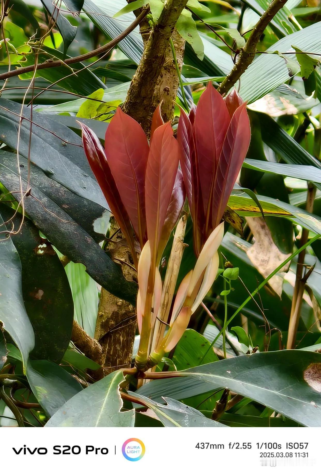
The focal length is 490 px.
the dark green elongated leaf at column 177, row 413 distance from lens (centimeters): 36
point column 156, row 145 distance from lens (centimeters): 34
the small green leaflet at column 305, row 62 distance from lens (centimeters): 48
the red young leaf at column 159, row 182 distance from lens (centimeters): 35
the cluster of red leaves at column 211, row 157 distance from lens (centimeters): 36
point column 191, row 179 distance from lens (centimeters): 37
